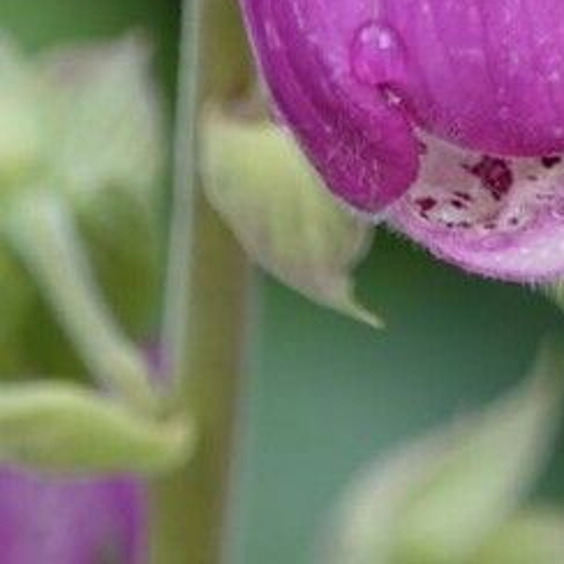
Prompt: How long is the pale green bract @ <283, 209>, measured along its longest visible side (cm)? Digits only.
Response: 1.5

